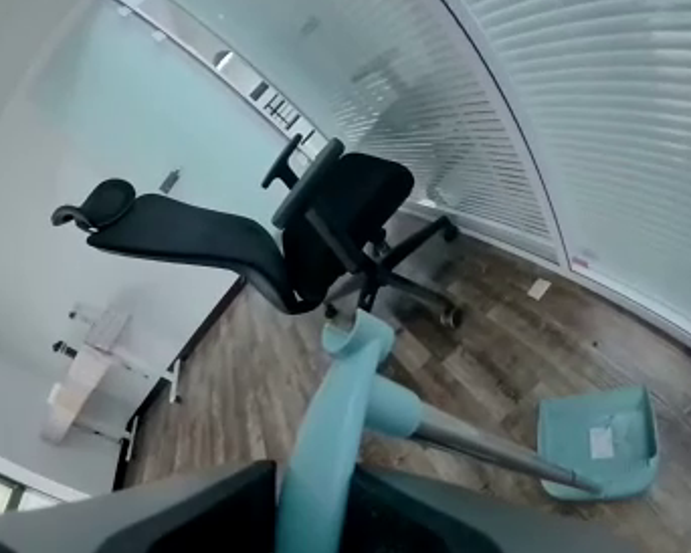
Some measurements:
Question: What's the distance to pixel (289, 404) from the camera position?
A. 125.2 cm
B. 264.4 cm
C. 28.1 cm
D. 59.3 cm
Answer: A

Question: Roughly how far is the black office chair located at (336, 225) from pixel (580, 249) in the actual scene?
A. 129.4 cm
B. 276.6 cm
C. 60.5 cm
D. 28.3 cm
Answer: C

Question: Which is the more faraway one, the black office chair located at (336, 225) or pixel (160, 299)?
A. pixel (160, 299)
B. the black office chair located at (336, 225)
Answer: A

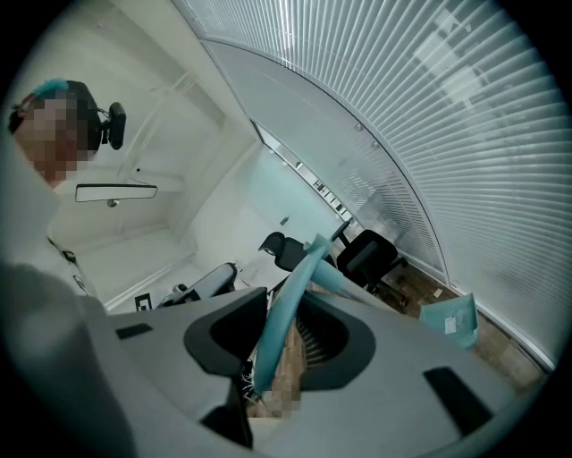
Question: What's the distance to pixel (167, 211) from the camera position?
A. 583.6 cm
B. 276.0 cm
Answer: B

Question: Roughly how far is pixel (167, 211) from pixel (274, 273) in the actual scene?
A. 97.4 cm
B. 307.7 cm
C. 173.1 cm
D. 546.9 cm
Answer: B

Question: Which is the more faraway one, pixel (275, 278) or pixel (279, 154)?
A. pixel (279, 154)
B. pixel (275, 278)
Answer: B

